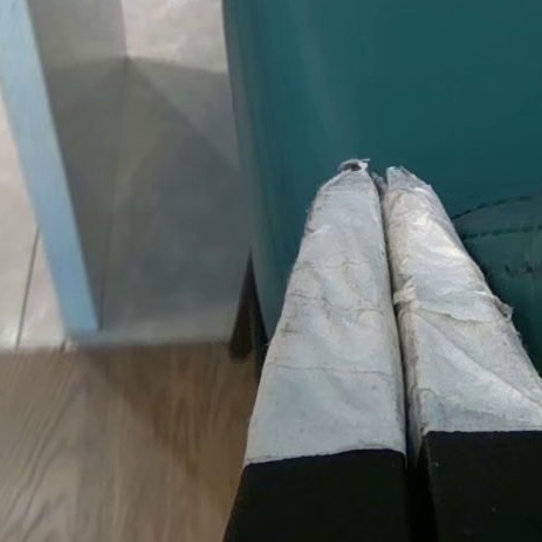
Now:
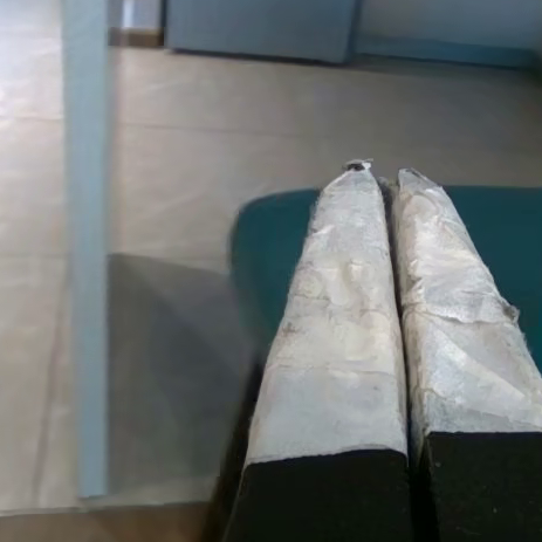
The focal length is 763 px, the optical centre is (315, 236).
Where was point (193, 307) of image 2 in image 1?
[211, 117]
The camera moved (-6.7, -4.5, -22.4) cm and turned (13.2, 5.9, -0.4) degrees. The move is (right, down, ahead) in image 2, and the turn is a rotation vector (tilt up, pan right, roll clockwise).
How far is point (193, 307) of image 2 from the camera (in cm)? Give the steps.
In image 1: (211, 117)
Lens distortion: small
Without the rotation = (211, 117) rotated by (-13.2, -5.9, 0.4) degrees = (131, 292)
Disparity in x = 131 - 193 = -62 px
Pixels from centre = 131 - 315 = -184 px
Depth = (focal length * move right - pixels from centre * move ahead) / disparity = (763 * (-6.7) - (-184) * (-22.4)) / (-62) = (-5112.1 - 4121.6) / (-62) = -9233.7 / (-62) = 148.9 cm
